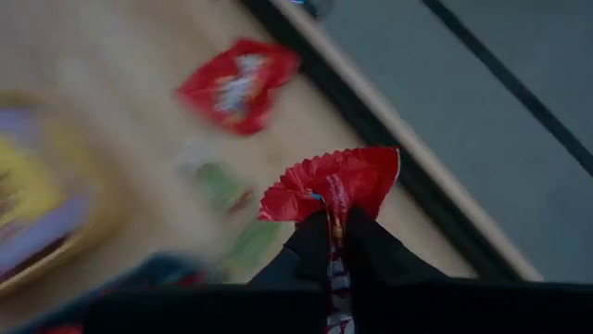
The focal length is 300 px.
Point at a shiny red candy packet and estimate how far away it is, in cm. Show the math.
Pixel: (227, 91)
Endpoints: (214, 121), (258, 42)
Apparent span = √((258 - 214)² + (121 - 42)²) = 90 px
Actual span ≈ 7.4 cm
Distance from the camera = focal length × actual span / apparent span = 300 × 7.4 / 90 = 24.7 cm
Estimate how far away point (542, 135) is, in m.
0.99
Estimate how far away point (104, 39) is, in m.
0.25
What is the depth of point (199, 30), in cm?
25.6
